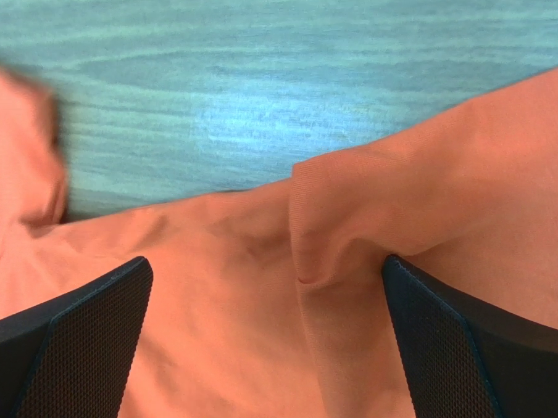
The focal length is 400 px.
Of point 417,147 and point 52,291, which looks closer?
point 417,147

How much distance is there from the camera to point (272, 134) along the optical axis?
0.160 meters

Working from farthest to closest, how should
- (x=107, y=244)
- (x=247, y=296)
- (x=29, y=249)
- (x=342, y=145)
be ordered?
1. (x=29, y=249)
2. (x=107, y=244)
3. (x=247, y=296)
4. (x=342, y=145)

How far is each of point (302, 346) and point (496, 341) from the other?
108 mm

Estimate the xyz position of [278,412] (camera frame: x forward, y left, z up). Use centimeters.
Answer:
(17.8, 0.0, -9.1)

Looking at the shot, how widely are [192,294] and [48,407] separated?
0.102 metres

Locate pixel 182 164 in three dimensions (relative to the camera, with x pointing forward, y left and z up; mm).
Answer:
(180, 43, 20)

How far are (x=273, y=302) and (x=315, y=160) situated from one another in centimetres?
6.4

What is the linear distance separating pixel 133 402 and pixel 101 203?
103mm

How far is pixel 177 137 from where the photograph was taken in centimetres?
17.8

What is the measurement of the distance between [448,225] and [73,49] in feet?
0.603

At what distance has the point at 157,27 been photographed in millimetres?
170

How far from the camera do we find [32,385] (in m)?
0.078

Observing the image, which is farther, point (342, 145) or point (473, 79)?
point (342, 145)

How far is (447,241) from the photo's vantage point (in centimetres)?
14.2

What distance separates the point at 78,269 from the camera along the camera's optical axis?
0.686 feet

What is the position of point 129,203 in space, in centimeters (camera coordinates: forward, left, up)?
(19.6, 7.3, 0.3)

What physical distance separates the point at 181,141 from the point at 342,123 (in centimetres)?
7.2

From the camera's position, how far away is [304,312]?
160 millimetres

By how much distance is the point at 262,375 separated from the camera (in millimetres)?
178

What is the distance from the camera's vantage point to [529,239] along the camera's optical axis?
132mm

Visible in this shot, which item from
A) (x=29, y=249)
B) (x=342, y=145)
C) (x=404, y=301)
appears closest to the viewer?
(x=404, y=301)
